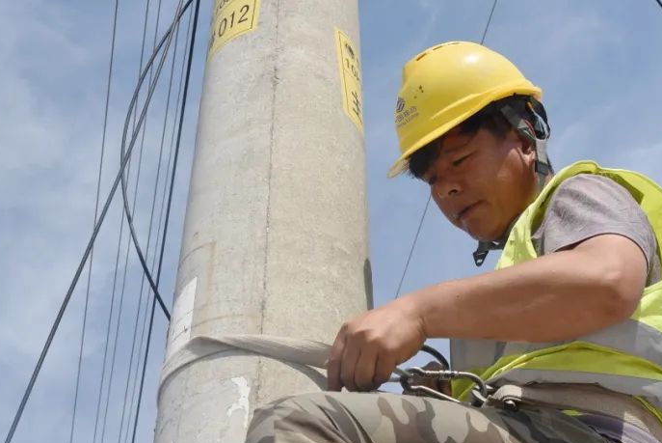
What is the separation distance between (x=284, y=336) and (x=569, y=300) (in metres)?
0.66

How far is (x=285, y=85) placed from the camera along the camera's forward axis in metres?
2.74

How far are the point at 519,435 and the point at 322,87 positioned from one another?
1.25m

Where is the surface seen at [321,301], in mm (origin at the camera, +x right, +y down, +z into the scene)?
(-20, 167, 2339)

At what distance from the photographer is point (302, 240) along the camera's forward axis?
7.93 feet

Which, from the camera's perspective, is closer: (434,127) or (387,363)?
(387,363)

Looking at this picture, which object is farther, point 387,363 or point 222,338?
point 222,338

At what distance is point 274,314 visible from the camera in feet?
7.49

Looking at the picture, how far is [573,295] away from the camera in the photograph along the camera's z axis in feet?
5.94

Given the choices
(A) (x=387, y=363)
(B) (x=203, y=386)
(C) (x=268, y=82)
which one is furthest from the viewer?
(C) (x=268, y=82)

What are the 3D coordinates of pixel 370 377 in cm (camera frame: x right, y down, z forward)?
(7, 26, 184)

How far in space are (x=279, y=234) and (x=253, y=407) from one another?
439 mm

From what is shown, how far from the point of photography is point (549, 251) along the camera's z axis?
1.97 metres

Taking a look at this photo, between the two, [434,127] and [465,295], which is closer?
[465,295]

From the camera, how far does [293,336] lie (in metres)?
2.25

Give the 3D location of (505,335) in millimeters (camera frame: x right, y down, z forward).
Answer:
(291, 190, 1848)

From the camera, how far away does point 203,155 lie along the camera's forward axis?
2739mm

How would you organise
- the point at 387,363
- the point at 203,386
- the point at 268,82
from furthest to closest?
1. the point at 268,82
2. the point at 203,386
3. the point at 387,363

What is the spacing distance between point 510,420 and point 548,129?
0.85 metres

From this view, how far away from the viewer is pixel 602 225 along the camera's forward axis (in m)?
1.93

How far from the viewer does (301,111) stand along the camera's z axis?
270 cm

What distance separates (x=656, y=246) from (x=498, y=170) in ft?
1.32

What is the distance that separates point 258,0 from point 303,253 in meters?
0.89
